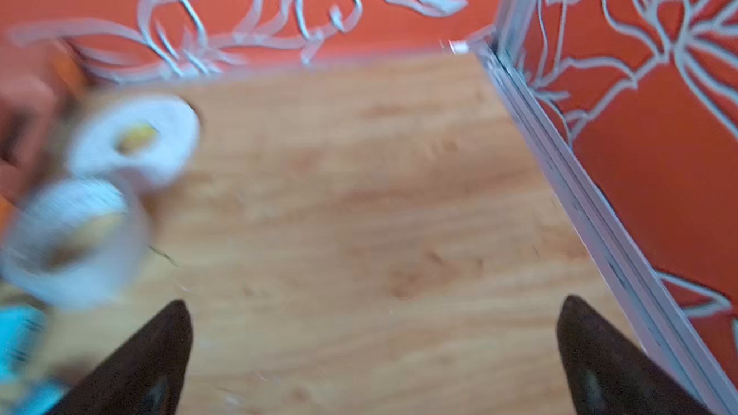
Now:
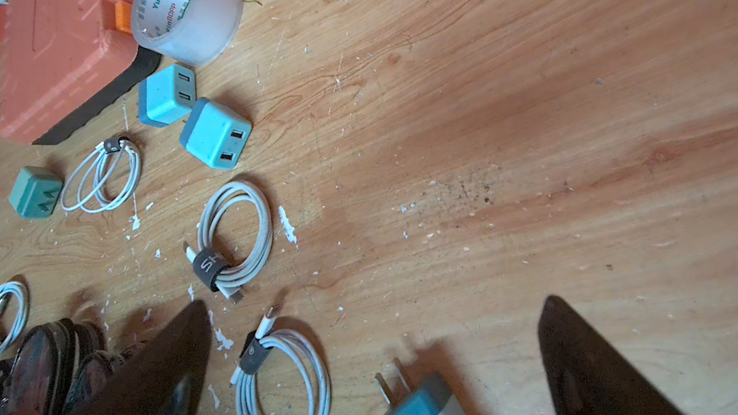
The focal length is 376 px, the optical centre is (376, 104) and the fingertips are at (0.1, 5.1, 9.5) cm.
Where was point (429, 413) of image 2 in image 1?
out of view
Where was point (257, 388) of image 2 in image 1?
out of view
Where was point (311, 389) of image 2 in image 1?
out of view
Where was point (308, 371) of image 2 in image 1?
out of view
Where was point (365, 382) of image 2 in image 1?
out of view
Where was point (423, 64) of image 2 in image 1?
[329, 413]
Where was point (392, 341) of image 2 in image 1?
out of view
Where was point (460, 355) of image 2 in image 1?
out of view
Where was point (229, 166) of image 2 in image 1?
out of view
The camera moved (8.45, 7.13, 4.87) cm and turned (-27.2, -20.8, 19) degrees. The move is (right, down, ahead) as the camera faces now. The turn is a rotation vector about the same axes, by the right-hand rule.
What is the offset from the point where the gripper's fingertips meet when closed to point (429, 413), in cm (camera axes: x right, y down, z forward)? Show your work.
Same point in image 1: out of view, so can't triangulate
Estimated depth: about 18.0 cm
Right of the camera: about 2.5 cm
Down from the camera: about 13.8 cm
Offset = (right, down, depth) - fingertips = (2.5, 13.8, 18.0) - (0.1, 5.1, 9.5) = (2.4, 8.7, 8.5) cm
If I closed now, would that point be between the fingertips? no
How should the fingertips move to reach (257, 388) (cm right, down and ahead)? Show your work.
Same point in image 1: out of view, so can't triangulate
Estimated depth: about 25.4 cm
Right of the camera: about -8.1 cm
Down from the camera: about 18.0 cm
Offset = (right, down, depth) - fingertips = (-8.1, 18.0, 25.4) - (0.1, 5.1, 9.5) = (-8.2, 12.9, 15.9) cm
If I closed now, would that point be between the fingertips? no
